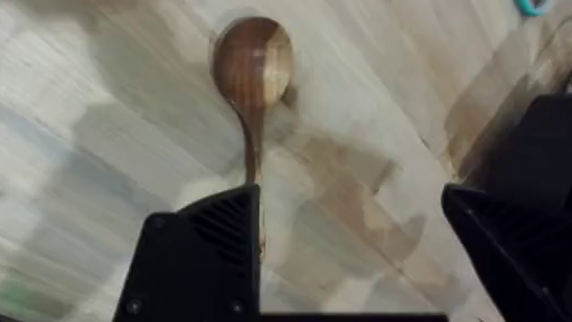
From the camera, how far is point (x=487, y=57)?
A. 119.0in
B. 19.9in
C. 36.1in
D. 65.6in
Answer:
B
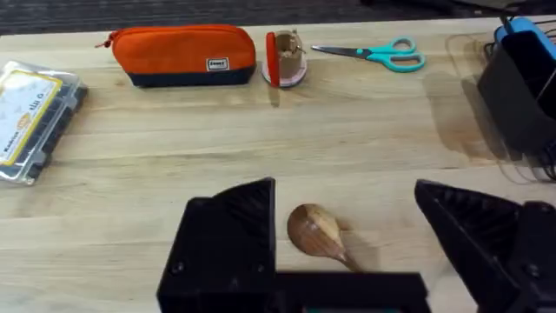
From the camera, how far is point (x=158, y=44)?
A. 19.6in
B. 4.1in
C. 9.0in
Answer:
A
